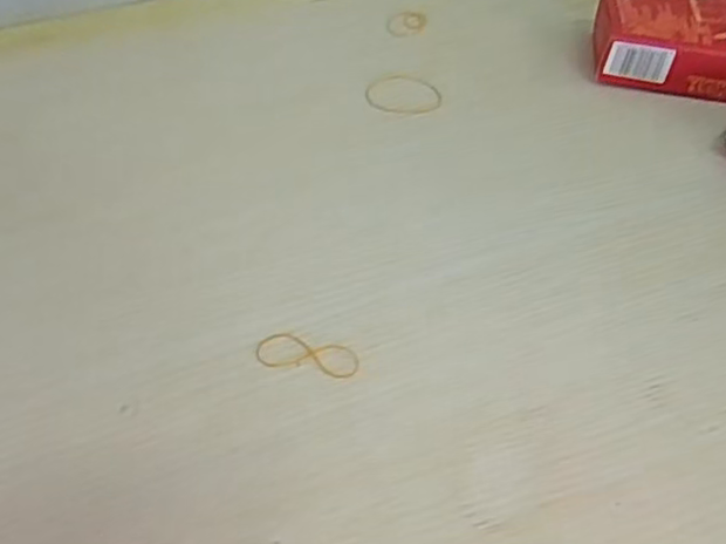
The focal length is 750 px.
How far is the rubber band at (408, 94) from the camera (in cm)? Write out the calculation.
Edges: (364, 91), (442, 97)
Real size: about 5.8 cm
Size in the image = sqrt((442 - 364)^2 + (97 - 91)^2) = 78 px
Depth = focal length * real size / size in the image = 750 * 5.8 / 78 = 55.8 cm
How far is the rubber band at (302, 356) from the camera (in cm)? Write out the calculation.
Edges: (255, 347), (359, 364)
Real size: about 5.9 cm
Size in the image = sqrt((359 - 255)^2 + (364 - 347)^2) = 105 px
Depth = focal length * real size / size in the image = 750 * 5.9 / 105 = 42.1 cm
